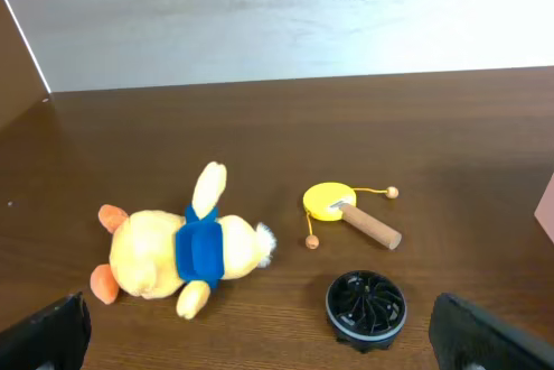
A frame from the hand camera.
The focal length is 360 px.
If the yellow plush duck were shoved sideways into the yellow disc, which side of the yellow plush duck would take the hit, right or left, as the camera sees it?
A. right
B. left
A
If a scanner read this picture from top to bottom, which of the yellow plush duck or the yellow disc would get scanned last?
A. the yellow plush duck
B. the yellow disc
A
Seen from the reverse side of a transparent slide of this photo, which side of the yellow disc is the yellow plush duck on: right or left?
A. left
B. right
B
